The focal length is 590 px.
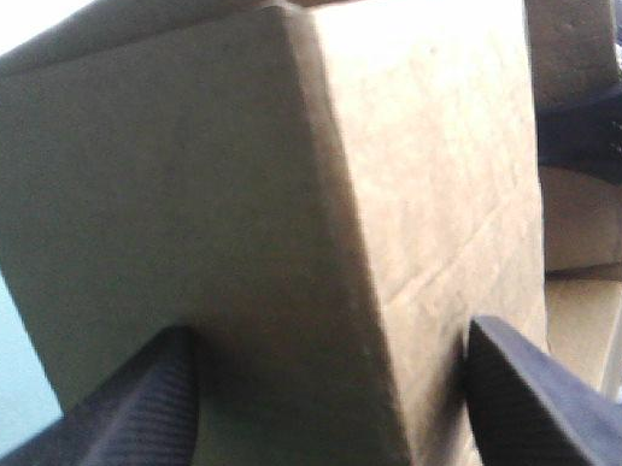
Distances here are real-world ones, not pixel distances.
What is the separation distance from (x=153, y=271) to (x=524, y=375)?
7.1 cm

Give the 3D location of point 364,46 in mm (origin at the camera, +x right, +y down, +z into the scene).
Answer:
(8, -29, 92)

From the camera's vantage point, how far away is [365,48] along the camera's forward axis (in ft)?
0.30

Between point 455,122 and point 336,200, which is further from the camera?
point 455,122

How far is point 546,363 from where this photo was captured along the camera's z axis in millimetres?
95

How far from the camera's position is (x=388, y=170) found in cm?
9.9

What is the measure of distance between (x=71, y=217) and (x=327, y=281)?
64mm

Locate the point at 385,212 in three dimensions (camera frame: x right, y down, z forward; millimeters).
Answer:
(12, -3, 97)

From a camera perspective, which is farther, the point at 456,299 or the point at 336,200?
the point at 456,299

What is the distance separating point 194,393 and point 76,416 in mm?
34

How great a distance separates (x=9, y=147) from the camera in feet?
0.43

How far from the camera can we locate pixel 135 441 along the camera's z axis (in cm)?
8.9

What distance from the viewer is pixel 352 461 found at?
0.11 meters

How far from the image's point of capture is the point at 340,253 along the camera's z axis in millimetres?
91

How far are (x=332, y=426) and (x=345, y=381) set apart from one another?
1.1 cm

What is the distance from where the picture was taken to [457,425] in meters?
0.12

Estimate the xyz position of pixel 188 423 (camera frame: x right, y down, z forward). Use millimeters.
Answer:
(-22, 35, 113)

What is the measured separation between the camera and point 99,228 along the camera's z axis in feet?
0.41

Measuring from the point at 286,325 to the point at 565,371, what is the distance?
0.04 m
